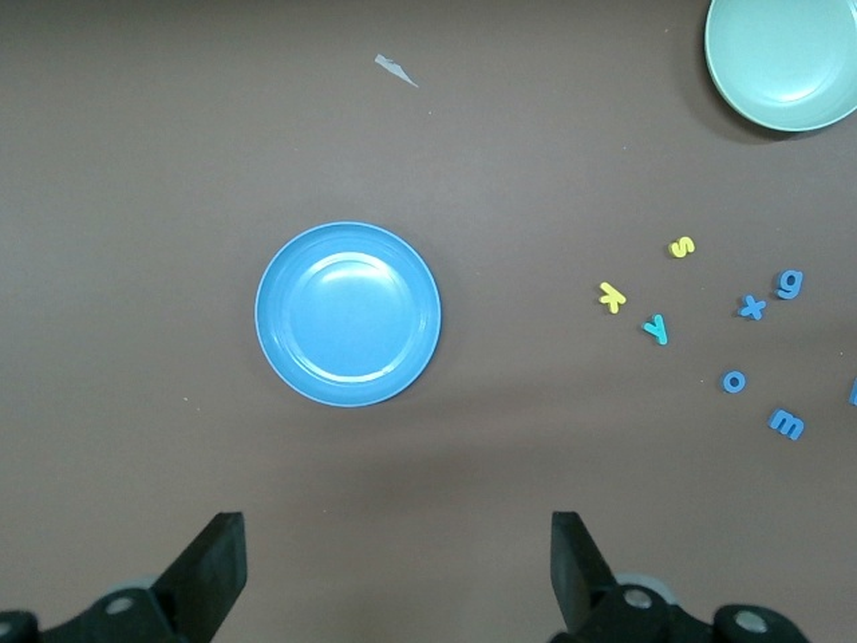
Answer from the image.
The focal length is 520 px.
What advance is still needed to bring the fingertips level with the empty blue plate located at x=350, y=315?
0.409 meters.
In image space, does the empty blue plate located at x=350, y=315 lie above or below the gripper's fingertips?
Above.
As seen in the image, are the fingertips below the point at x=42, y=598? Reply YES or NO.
NO.
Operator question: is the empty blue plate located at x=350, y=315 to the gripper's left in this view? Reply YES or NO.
YES.
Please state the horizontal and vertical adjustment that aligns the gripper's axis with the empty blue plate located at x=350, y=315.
Left: 0.081 meters, then up: 0.039 meters.
